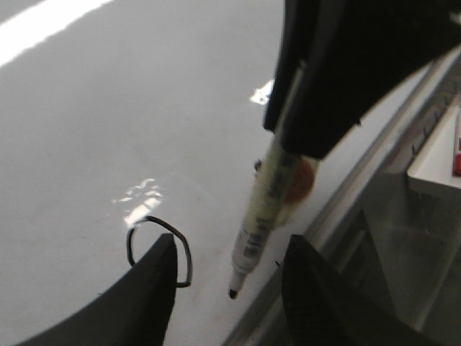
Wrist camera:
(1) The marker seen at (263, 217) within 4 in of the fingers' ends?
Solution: Yes.
